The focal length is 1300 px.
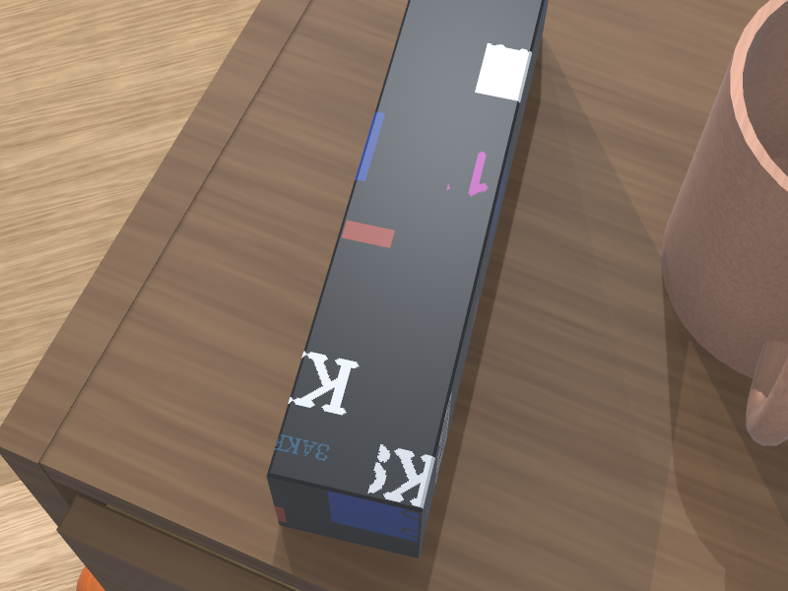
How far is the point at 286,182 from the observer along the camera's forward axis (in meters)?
0.403

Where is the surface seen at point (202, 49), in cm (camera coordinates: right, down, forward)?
(-32.6, -41.8, 220.5)

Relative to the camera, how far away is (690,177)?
354 millimetres

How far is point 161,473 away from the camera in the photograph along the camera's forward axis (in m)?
0.361

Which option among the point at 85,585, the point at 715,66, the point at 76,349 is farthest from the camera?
the point at 85,585

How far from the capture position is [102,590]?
878 millimetres

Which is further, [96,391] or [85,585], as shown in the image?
[85,585]

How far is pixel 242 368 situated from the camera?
0.375m

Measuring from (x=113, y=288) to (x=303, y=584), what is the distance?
10.5 centimetres

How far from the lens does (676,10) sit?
43.3 centimetres

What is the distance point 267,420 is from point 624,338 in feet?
0.350

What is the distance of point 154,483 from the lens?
36.0cm

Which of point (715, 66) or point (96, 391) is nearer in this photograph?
point (96, 391)

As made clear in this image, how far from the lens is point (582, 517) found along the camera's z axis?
0.356 metres

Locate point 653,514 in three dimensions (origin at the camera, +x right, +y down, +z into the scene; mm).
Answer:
(71, 60, 356)

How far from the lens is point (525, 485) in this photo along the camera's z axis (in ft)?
1.180

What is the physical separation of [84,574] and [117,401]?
0.563 metres

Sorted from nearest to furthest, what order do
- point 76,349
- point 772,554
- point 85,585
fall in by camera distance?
point 772,554 < point 76,349 < point 85,585

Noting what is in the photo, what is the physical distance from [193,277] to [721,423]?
16.0 cm

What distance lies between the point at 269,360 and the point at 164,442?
3.8 cm

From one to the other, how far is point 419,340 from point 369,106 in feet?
0.366

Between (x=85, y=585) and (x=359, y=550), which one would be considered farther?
(x=85, y=585)

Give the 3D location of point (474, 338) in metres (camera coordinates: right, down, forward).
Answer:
(0.023, 0.013, 0.380)
